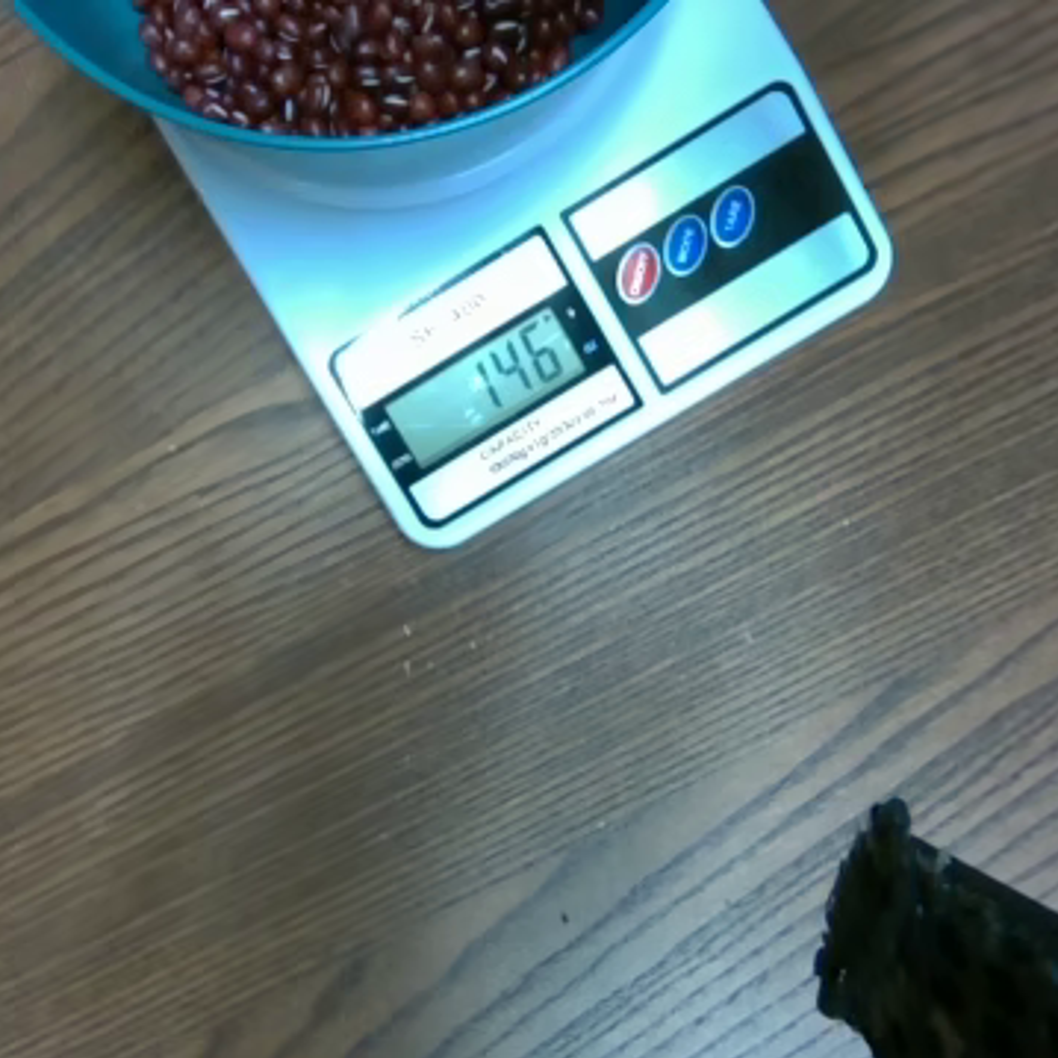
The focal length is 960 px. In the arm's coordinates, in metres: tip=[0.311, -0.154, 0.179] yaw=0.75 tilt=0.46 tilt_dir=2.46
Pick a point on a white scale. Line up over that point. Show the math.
White scale: pixel (514, 313)
Spot straight below the gripper: (434, 647)
Gap right in the image ≈ 0.022 m
Gap up in the image ≈ 0.092 m
Image right, in the arm's axes = (cos(yaw), sin(yaw)) = (cos(0.75), sin(0.75)) = (0.732, 0.682)
Image up, in the arm's axes = (-sin(yaw), cos(yaw)) = (-0.682, 0.732)
Move = gap right * image right + gap up * image up = 0.022 * (0.732, 0.682) + 0.092 * (-0.682, 0.732) = (-0.047, 0.082) m
Goal = tip + move = (0.311, -0.154) + (-0.047, 0.082) = (0.264, -0.072) m
Distance to move = sqrt((-0.047)^2 + 0.082^2) = 0.095 m
Lined up to begin with (within 0.02 m)? 0.095 >= 0.02, so no
